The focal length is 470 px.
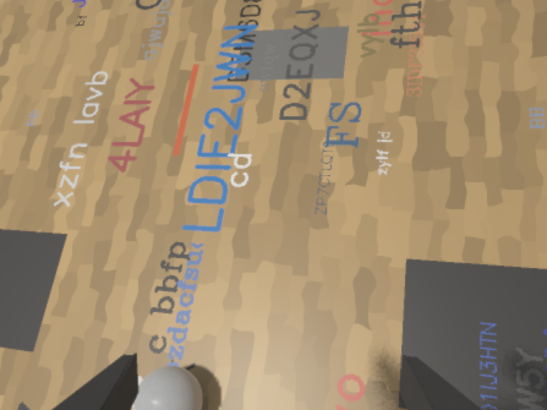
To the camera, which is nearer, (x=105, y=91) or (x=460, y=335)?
(x=460, y=335)

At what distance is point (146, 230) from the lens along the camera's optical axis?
1.022ft

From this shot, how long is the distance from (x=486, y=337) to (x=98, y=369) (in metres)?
0.222

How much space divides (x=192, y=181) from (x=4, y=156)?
0.528 ft

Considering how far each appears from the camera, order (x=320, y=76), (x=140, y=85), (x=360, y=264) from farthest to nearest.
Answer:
1. (x=140, y=85)
2. (x=320, y=76)
3. (x=360, y=264)

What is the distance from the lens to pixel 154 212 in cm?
31.5

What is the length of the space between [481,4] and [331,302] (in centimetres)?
22.0

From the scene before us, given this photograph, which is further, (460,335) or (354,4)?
(354,4)

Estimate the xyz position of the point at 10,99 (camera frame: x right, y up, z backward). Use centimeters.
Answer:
(-21.2, 8.5, -38.5)

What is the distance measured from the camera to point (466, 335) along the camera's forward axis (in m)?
0.242

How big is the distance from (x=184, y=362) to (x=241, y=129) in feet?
0.506

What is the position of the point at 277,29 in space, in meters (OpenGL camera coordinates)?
(0.003, 0.127, -0.345)

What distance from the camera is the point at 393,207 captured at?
277mm

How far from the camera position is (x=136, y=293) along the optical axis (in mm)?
297

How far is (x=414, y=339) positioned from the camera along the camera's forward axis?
0.248m

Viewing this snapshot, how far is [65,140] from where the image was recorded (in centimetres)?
35.6

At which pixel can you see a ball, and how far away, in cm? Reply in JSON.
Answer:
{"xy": [168, 402], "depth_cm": 23.4}

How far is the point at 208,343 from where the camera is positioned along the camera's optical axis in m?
0.274
